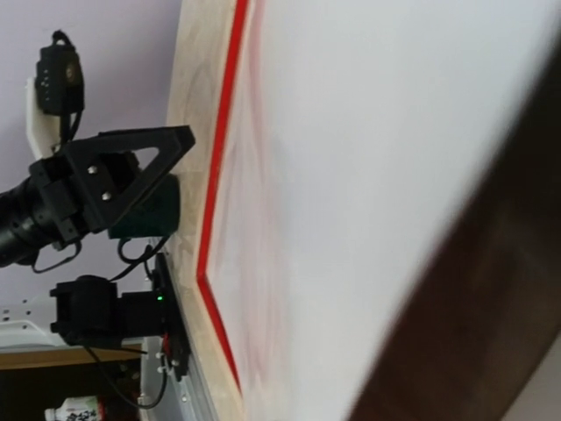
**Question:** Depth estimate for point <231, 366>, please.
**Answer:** Estimated at 0.331 meters.

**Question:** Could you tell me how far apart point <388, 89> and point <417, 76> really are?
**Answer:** Close to 0.018 meters.

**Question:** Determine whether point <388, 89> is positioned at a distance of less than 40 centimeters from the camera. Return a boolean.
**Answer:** true

